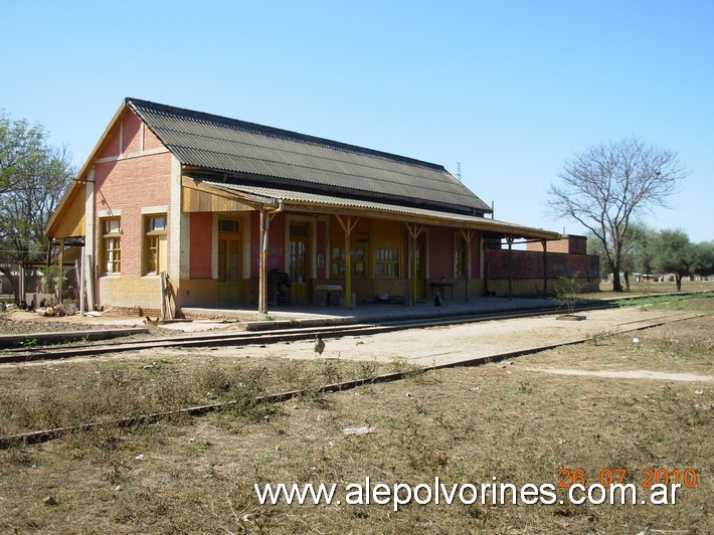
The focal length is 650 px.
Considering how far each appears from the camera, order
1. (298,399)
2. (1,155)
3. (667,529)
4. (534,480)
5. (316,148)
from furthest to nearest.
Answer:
1. (1,155)
2. (316,148)
3. (298,399)
4. (534,480)
5. (667,529)

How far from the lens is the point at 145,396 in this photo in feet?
22.2

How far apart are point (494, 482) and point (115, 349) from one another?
7839 mm

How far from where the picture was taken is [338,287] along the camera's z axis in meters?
19.6

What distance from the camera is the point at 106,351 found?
34.3ft

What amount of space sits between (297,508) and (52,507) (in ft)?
4.83

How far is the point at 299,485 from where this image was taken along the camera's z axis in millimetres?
4359

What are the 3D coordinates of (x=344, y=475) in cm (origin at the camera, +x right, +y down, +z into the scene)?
(-9, 147, 460)

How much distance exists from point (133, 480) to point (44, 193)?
38.2 metres

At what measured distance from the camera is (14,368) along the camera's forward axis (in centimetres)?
849

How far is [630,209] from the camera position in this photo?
4216cm

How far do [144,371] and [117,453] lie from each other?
3.66 meters

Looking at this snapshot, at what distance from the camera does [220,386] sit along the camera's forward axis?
7117 millimetres

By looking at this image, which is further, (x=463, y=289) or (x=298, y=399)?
(x=463, y=289)

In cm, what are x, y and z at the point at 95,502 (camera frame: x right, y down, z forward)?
(-162, 145, 401)

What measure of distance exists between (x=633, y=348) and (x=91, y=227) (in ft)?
53.5

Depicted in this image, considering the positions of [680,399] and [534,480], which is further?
[680,399]

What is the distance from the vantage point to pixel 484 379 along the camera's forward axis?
831 centimetres

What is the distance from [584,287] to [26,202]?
3272 centimetres

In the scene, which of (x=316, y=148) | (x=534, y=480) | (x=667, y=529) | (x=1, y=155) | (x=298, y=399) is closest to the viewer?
(x=667, y=529)

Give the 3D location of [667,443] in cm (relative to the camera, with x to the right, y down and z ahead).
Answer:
(257, 146, 536)

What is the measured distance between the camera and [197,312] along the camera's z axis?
16.6 m

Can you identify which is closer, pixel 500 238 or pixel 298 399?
pixel 298 399
